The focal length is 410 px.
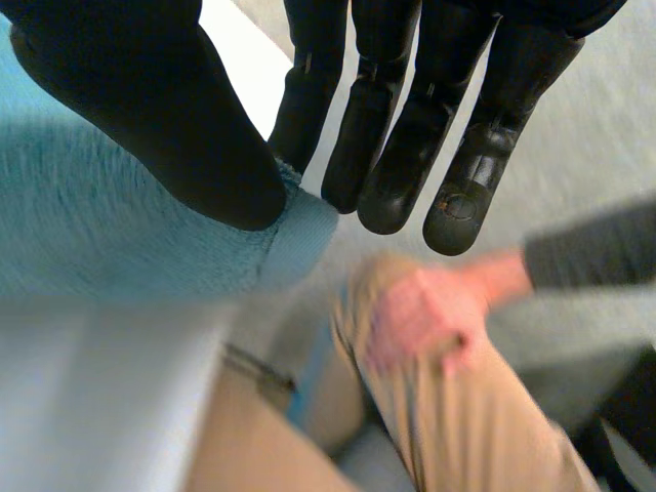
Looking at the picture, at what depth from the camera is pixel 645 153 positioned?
0.768 m

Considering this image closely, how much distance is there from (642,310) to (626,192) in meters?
0.259

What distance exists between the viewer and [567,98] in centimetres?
73.7

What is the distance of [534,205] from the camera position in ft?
2.731

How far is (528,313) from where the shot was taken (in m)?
0.873

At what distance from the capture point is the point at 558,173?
79.7cm

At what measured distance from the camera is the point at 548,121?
29.68 inches

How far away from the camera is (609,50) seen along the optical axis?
69.5 cm

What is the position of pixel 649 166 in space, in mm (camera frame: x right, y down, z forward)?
(632, -148, 777)

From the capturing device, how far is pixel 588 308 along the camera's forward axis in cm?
85.9

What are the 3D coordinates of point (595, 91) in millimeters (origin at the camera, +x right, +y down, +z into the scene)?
(492, -274, 726)

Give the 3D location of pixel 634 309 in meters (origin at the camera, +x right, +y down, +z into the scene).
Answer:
(0.662, 0.142, 0.852)

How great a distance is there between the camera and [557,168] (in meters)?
0.793
